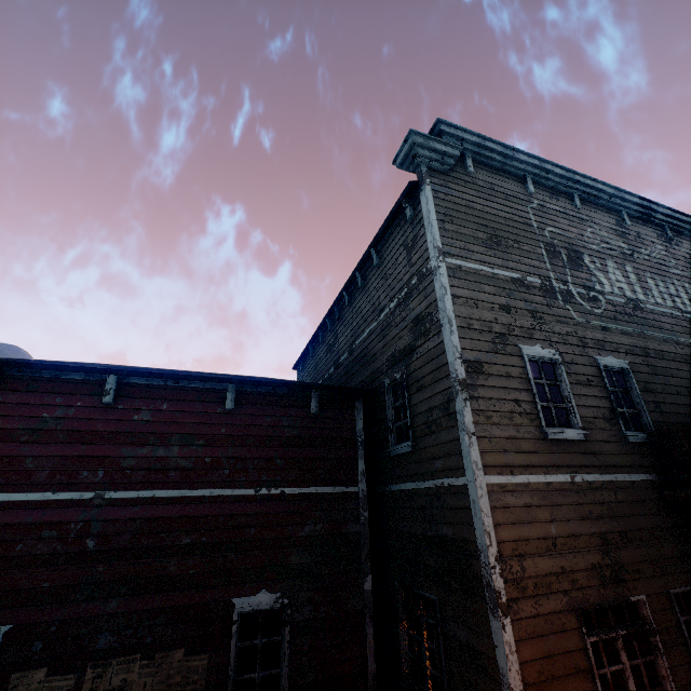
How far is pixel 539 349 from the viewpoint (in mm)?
6609

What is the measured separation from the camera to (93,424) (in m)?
6.14

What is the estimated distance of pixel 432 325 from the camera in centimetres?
655

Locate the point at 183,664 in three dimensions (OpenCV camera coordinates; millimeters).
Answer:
(-2493, 4895, 5301)

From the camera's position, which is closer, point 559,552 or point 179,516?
point 559,552

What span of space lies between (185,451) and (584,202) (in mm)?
11989

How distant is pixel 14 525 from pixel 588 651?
8409 mm

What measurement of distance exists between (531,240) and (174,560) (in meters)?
9.72

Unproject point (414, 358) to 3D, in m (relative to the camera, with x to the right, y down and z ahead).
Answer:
(1.39, 0.27, 7.02)

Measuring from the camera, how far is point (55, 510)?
18.1 feet

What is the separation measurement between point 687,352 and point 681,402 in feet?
5.65

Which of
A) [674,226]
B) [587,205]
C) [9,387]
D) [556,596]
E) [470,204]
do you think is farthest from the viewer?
[674,226]

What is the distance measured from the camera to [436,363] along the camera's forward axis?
6.27 m

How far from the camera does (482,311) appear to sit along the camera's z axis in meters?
6.50

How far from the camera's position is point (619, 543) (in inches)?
216

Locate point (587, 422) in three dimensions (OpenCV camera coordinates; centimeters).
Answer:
(443, 141, 632)

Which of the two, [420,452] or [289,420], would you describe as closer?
[420,452]

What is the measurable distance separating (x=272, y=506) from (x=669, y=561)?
6817 mm

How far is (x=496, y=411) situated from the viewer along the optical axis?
5.68m

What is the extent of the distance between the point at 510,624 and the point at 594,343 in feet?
18.5

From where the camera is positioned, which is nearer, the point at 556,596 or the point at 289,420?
the point at 556,596

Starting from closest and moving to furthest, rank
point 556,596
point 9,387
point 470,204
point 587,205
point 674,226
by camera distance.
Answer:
point 556,596
point 9,387
point 470,204
point 587,205
point 674,226

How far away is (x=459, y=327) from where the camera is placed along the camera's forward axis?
6.16 meters
